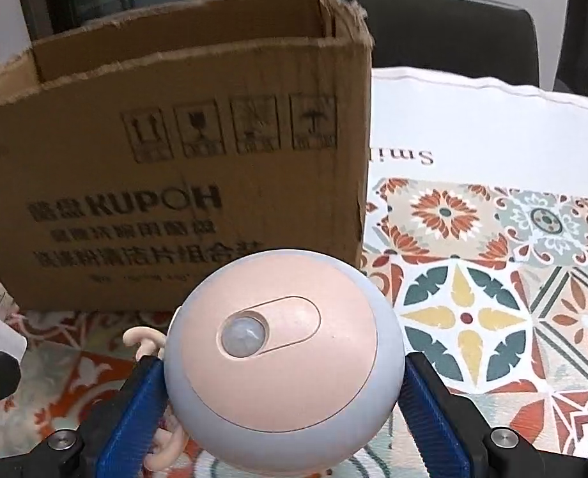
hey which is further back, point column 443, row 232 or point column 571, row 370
point column 443, row 232

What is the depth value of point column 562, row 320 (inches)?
8.0

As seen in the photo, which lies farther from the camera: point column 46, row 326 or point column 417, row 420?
point column 46, row 326

